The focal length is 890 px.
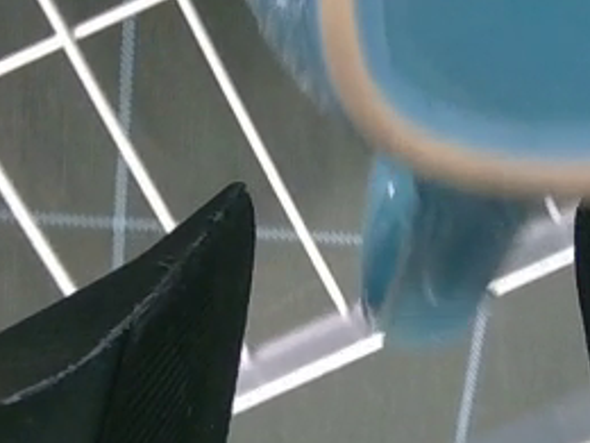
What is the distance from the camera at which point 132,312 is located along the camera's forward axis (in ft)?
0.328

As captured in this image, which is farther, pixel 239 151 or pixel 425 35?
pixel 239 151

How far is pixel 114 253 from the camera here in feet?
0.840

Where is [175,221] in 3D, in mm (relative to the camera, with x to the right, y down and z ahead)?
(-32, -1, 252)

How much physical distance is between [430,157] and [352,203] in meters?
0.163

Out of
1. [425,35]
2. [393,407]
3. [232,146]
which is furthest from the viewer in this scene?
[393,407]

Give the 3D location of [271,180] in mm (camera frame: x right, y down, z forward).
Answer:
(-6, -11, 246)

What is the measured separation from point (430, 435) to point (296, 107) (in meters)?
0.112

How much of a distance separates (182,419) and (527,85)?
0.058 metres

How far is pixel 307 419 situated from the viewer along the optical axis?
0.277 m

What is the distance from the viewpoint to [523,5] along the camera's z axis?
0.262 ft

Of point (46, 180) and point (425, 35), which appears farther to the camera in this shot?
point (46, 180)

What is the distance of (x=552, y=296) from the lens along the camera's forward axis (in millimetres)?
259

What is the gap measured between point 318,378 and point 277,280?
0.034 m

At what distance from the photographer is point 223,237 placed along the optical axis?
131mm

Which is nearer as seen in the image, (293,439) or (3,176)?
(3,176)

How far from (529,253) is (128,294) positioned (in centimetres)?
17.1

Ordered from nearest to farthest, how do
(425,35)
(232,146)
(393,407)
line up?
(425,35)
(232,146)
(393,407)

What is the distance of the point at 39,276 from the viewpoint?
0.259 m

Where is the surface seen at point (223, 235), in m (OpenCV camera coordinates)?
(-0.010, 0.002, 0.132)

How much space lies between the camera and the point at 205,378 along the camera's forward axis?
0.121 meters

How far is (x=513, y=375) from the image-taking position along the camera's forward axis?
0.887 ft
